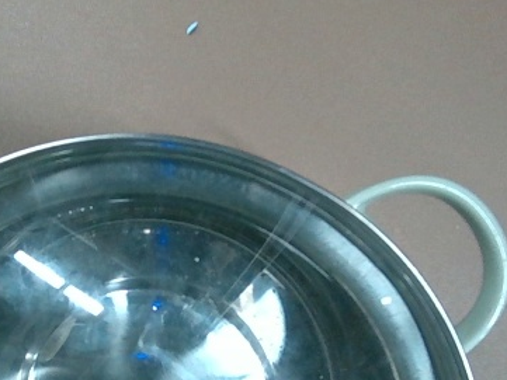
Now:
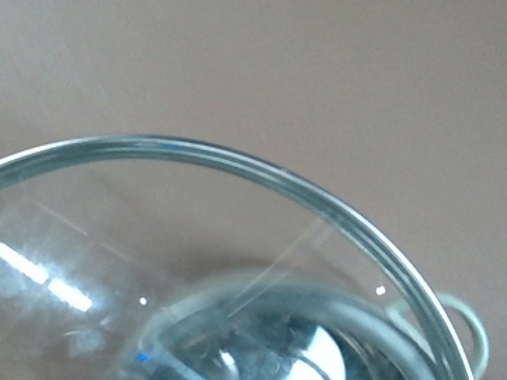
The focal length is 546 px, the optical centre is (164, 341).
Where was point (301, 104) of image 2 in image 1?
out of view
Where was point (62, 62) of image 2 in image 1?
out of view
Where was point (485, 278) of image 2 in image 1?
[477, 199]
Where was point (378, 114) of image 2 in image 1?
out of view
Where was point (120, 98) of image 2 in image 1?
out of view
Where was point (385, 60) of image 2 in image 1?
out of view
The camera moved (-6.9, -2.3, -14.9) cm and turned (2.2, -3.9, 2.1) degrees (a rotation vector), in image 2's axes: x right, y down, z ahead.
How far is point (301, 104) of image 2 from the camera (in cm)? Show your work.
Same point in image 1: out of view, so can't triangulate
Estimated depth ≈ 42.4 cm
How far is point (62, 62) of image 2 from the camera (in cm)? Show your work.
Same point in image 1: out of view, so can't triangulate
Estimated depth ≈ 43.2 cm
